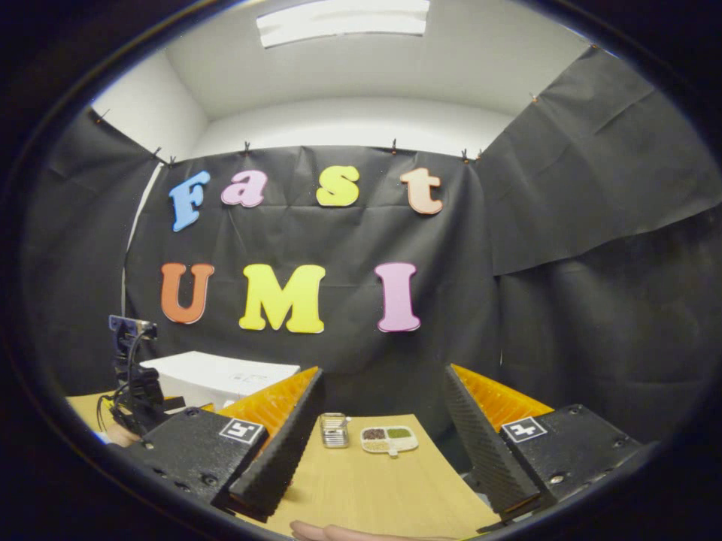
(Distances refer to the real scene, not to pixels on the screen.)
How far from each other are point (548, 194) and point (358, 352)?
3.079ft

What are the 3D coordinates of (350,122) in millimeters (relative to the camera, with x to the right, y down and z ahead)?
(-78, -1041, 1234)

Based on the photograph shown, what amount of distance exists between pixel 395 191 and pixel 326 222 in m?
0.358

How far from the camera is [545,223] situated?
60.4 cm

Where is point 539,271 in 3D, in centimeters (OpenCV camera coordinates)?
(58.3, 0.1, 63.2)

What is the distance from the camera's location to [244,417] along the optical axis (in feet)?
0.259

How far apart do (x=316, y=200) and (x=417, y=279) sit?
23.53 inches

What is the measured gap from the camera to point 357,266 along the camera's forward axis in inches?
37.95

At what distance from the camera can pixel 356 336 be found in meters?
0.876

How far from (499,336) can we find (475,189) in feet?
2.533

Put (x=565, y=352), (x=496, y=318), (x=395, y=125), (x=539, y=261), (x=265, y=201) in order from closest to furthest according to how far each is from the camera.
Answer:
(x=565, y=352), (x=539, y=261), (x=496, y=318), (x=265, y=201), (x=395, y=125)

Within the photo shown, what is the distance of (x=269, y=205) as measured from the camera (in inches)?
39.89

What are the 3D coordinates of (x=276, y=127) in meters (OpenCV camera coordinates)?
(-0.546, -1.020, 1.195)

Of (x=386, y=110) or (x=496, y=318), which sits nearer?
(x=496, y=318)

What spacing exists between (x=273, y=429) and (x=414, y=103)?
1953 millimetres

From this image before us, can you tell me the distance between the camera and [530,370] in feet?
1.978

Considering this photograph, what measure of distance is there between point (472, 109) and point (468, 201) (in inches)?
43.50

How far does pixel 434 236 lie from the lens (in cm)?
95.9

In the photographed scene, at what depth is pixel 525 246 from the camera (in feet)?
2.324

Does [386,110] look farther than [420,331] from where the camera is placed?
Yes

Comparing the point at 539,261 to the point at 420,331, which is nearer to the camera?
the point at 539,261

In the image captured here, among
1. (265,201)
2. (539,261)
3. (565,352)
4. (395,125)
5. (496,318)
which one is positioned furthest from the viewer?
(395,125)

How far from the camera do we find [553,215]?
0.565 metres
